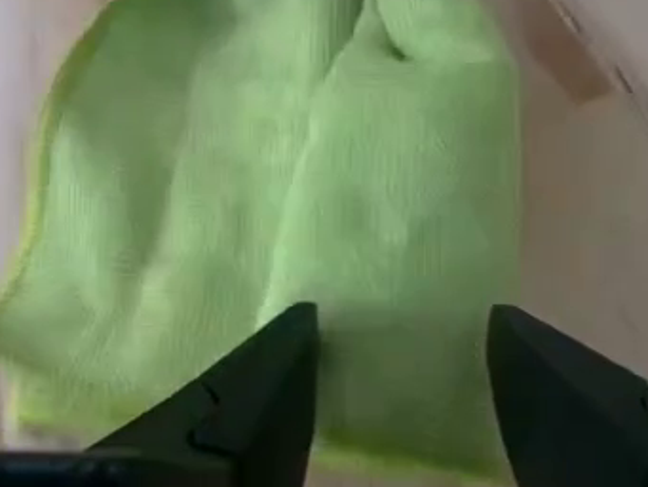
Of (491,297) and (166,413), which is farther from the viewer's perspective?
(491,297)

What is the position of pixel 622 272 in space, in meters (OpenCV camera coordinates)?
(0.070, 0.007, 0.140)

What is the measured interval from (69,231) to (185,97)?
0.159 feet

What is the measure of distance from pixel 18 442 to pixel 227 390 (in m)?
0.106

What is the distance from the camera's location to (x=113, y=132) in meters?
0.172

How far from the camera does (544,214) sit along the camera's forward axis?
0.150m

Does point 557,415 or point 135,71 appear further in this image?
point 135,71

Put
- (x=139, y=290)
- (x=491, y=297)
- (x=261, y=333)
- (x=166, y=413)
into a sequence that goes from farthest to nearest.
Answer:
1. (x=139, y=290)
2. (x=491, y=297)
3. (x=261, y=333)
4. (x=166, y=413)

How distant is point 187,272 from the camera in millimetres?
155

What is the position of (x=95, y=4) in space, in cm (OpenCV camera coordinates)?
(-7.8, -8.1, 21.2)

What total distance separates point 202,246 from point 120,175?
0.104 feet

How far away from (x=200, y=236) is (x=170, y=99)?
0.149 ft

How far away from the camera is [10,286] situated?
6.40 inches

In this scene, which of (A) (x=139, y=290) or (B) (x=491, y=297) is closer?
(B) (x=491, y=297)

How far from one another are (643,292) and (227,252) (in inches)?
3.92

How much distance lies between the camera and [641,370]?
0.430 ft

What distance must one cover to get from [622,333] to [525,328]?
0.056m

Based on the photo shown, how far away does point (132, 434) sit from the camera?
0.063 m

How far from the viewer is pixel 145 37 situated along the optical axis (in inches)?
7.23

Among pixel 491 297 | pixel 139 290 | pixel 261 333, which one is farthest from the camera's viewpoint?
pixel 139 290

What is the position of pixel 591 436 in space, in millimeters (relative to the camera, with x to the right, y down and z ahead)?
(30, 22, 68)

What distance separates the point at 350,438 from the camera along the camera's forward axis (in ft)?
0.373

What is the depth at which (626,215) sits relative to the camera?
145mm
